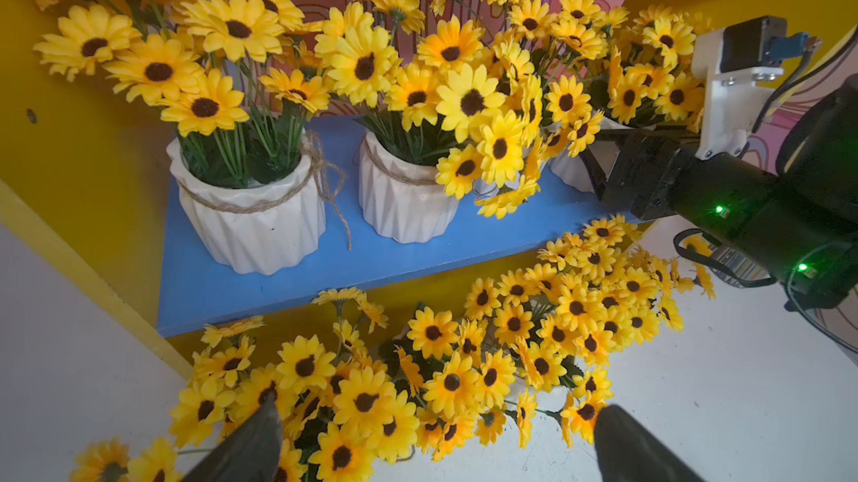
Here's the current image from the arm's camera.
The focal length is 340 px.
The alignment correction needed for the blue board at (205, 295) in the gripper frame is 161 millimeters to the left and 58 millimeters down.
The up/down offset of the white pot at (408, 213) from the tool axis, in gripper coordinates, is 21 millimeters down.
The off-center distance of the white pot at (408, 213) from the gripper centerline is 21 millimeters to the left.
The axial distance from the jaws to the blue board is 131 millimeters.
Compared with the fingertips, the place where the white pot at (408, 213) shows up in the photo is higher.
